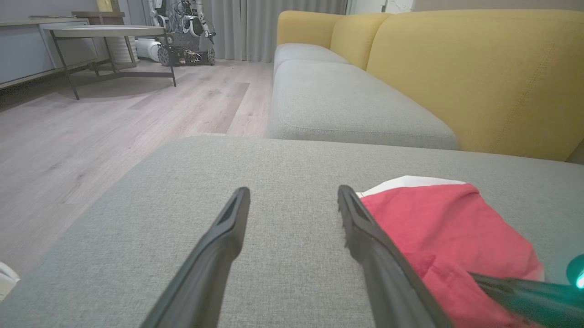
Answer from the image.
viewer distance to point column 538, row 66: 20in
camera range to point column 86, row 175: 35in
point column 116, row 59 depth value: 94in
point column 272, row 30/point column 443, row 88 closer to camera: Point column 443, row 88
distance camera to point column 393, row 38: 45in
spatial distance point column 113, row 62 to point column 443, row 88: 109in
